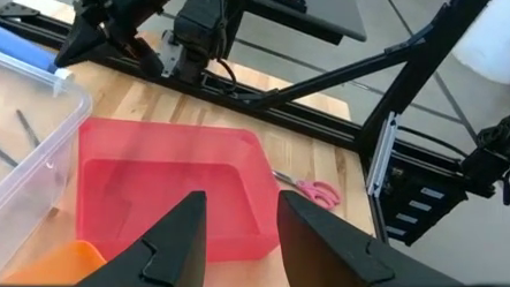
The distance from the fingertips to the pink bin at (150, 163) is 45.0cm.
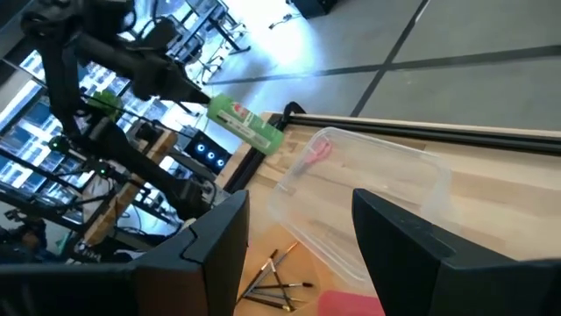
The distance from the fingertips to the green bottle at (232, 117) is 39.7cm.
